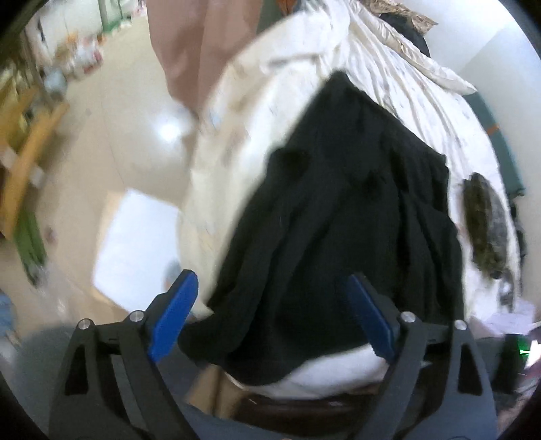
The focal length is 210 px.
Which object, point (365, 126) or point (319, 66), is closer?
point (365, 126)

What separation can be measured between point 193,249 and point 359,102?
1.318 ft

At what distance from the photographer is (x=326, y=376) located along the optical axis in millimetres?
220

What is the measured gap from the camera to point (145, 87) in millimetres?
827

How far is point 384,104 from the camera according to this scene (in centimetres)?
43.9

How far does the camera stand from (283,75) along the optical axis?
0.349 m

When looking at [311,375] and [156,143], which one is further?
[156,143]

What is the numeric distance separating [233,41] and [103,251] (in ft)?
2.473

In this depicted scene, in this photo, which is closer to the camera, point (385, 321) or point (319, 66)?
point (385, 321)

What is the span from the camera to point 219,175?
0.318 m

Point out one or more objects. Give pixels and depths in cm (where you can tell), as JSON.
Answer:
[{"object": "pants", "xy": [338, 217]}, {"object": "dark camouflage garment", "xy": [484, 223]}, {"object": "white sheet", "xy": [135, 250], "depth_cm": 51.9}, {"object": "cream bedding", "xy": [399, 88], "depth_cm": 51.6}]

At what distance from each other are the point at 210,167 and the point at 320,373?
0.379 metres

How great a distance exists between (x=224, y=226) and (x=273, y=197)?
0.073m

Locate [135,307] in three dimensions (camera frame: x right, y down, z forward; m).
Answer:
(-0.400, 0.258, 0.479)

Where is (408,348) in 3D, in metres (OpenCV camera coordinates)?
(0.047, 0.044, 0.049)

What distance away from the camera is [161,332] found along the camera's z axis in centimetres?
6.3

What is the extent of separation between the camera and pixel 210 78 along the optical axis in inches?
22.54

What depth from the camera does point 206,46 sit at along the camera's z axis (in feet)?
1.519
